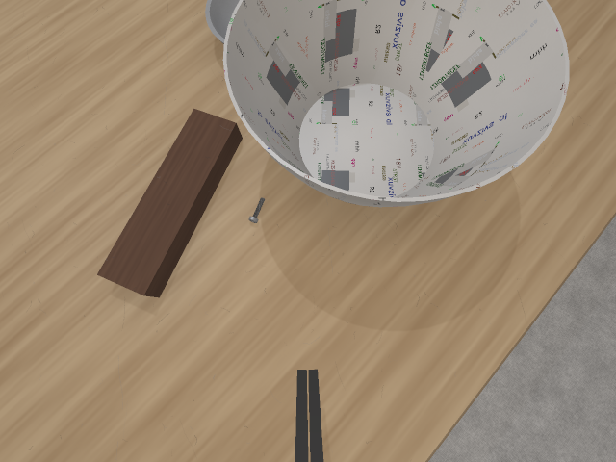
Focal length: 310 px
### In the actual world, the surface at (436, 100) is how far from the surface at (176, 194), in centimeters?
about 17.0 cm

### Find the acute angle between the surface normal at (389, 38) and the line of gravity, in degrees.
about 68°

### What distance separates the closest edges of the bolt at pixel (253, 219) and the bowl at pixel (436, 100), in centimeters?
about 2.9 cm

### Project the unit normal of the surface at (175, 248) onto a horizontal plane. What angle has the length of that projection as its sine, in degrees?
about 89°

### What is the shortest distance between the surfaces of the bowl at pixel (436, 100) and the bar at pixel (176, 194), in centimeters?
about 3.0 cm

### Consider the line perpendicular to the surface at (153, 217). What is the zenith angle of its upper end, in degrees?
about 0°

